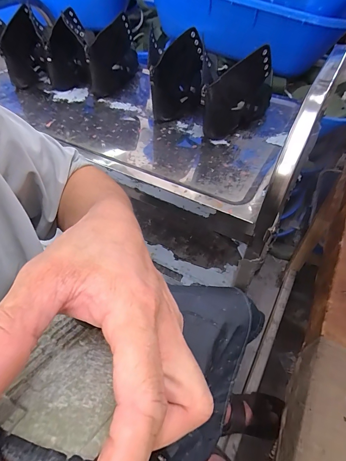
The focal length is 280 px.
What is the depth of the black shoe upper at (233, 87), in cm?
55.5
